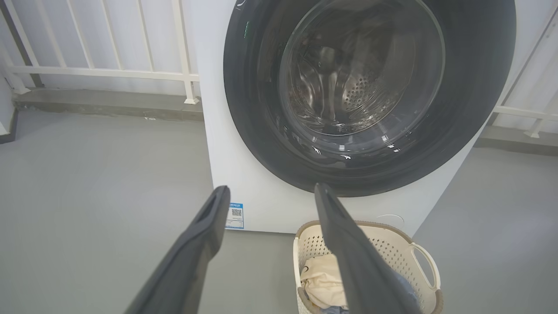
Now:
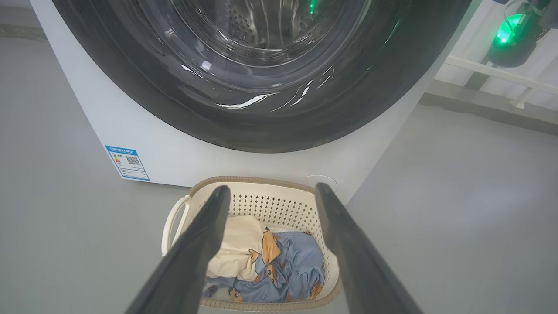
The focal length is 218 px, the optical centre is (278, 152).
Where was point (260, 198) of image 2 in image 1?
hidden
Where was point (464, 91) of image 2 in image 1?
hidden
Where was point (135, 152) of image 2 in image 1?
[241, 206]
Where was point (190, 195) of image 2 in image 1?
[298, 237]
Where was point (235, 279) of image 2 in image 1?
[340, 308]
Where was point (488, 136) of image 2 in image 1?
[512, 167]
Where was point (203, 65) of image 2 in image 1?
[313, 139]
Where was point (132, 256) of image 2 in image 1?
[245, 297]
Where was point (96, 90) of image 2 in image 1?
[229, 159]
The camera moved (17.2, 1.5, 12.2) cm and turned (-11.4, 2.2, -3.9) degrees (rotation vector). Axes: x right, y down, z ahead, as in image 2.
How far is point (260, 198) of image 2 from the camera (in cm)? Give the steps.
In image 1: hidden, so can't triangulate
Depth ≈ 45.6 cm
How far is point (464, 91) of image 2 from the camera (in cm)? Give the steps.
In image 1: hidden, so can't triangulate
Depth ≈ 121.3 cm
